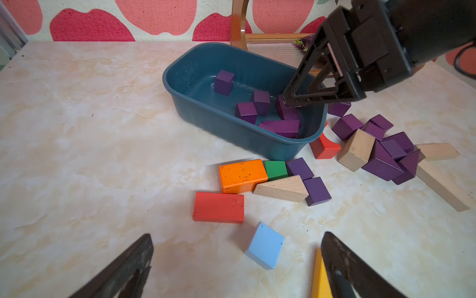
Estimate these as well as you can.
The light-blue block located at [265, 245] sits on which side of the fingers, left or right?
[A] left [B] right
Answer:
B
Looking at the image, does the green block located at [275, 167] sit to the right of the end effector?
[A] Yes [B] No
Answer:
A
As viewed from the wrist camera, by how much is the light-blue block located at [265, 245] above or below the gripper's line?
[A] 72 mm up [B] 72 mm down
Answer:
B
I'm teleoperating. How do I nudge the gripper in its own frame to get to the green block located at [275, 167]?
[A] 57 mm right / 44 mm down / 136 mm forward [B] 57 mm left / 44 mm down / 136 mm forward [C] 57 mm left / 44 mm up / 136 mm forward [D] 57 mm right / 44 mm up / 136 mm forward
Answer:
A
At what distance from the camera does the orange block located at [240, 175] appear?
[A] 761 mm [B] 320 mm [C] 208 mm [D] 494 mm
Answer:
C
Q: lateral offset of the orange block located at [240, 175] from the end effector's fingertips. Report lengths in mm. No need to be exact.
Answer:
7 mm right
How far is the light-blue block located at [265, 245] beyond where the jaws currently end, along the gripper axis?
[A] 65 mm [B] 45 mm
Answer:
B
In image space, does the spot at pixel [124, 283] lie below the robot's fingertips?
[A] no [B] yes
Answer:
B
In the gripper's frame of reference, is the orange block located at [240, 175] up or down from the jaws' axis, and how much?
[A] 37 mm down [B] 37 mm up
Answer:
A
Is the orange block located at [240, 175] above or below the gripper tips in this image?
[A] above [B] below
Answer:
A
